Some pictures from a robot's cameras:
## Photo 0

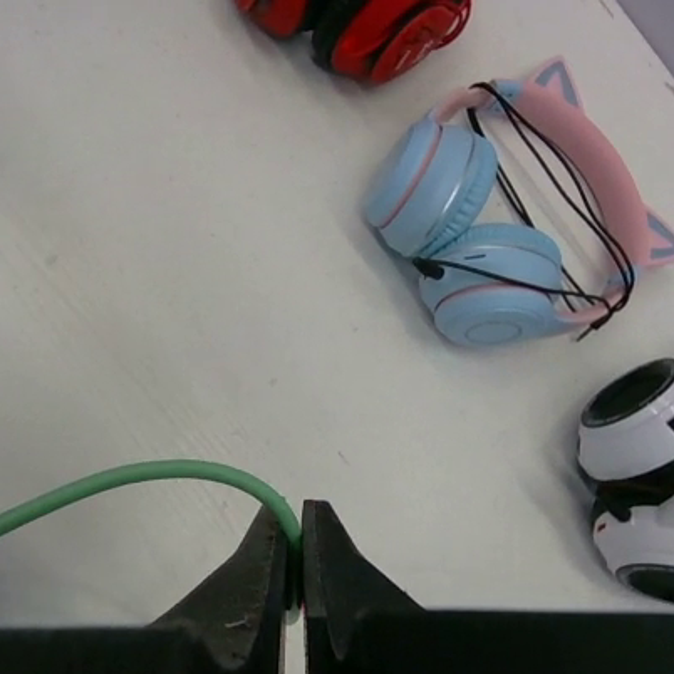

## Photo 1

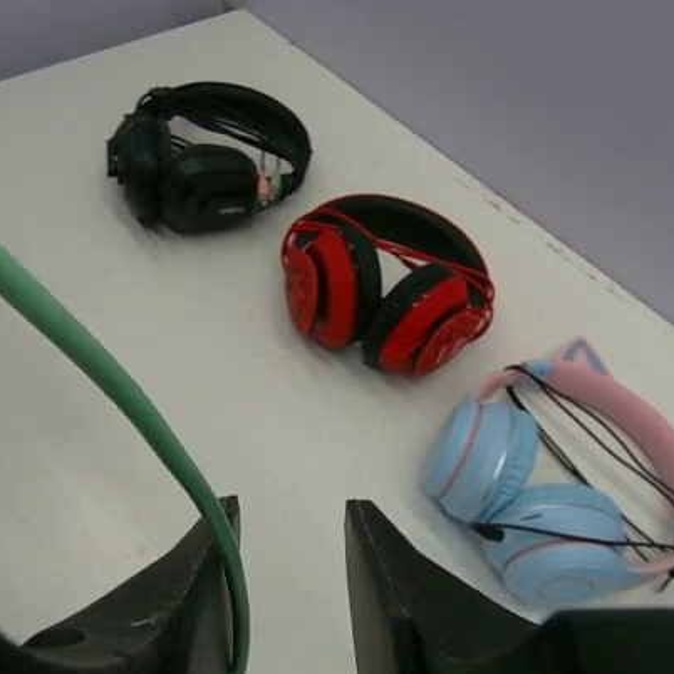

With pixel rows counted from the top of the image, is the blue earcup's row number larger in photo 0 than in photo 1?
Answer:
no
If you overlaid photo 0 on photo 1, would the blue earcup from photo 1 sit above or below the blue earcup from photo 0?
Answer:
below
